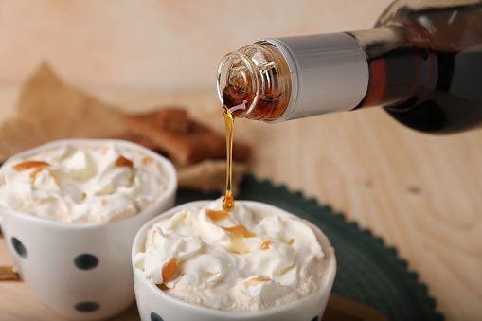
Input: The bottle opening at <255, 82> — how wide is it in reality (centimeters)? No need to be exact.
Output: Just about 3 cm.
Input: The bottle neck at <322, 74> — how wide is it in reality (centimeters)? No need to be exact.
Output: Just about 3 cm.
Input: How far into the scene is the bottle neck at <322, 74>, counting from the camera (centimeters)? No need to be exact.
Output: 38 cm or so.
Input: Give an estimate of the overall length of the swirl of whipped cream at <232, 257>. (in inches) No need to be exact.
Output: It comes to about 3 in.
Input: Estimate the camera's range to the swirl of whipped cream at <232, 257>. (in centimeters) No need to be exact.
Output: 39 cm or so.
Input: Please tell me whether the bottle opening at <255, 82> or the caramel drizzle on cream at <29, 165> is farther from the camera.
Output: The more distant is the caramel drizzle on cream.
